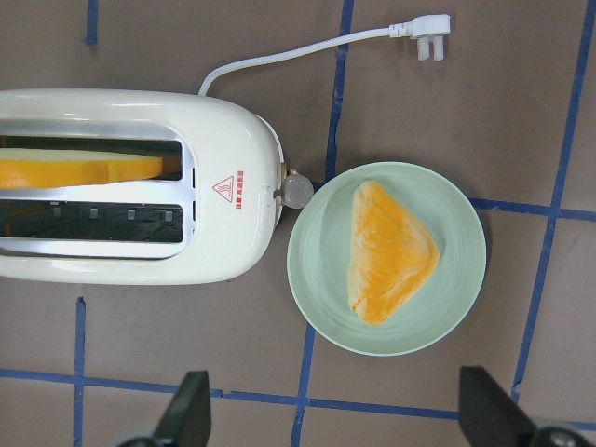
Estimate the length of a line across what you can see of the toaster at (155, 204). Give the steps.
Real size ~ 12.7 cm
Edges: (155, 92), (155, 284)
Size in pixels = 284 - 92 = 192 px
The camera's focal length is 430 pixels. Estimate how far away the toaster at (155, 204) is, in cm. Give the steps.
Depth = focal length * real size / size in pixels = 430 * 12.7 / 192 = 28.4 cm
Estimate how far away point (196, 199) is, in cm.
28.4
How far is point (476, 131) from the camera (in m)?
0.434
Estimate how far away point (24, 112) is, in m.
0.275
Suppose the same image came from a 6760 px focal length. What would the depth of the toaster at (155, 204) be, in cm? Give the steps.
Depth = focal length * real size / size in pixels = 6760 * 12.7 / 192 = 447.1 cm
